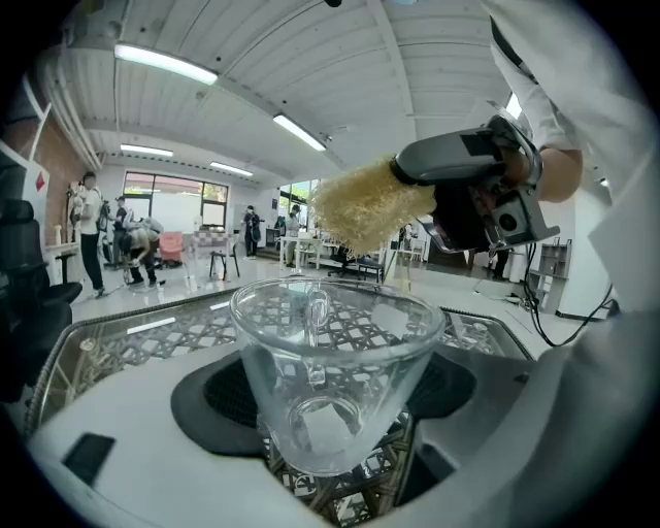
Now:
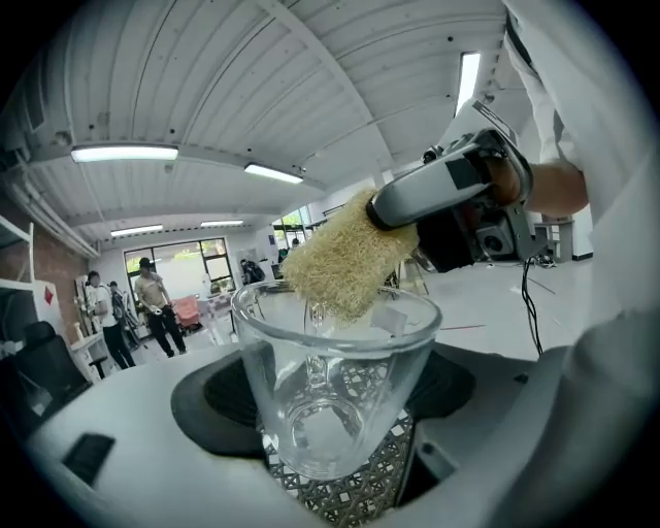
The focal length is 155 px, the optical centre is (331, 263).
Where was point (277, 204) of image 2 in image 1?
[292, 168]
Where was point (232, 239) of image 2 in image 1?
[236, 191]
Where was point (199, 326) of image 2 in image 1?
[178, 264]
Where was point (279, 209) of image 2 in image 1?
[292, 174]
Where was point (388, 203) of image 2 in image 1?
moved
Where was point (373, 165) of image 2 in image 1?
hidden
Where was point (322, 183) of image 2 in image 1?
[342, 161]
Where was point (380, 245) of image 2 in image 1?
moved
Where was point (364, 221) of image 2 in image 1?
moved
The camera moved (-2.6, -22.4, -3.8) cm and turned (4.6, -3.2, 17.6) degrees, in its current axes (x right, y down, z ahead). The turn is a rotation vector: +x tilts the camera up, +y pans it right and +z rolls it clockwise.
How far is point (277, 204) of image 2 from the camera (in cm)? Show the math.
Match in image 1: (292, 168)
Lens distortion: too large to triangulate
Depth ≈ 435.0 cm
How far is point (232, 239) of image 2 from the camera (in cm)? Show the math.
Match in image 1: (236, 191)
Lens distortion: too large to triangulate
Depth ≈ 478.5 cm
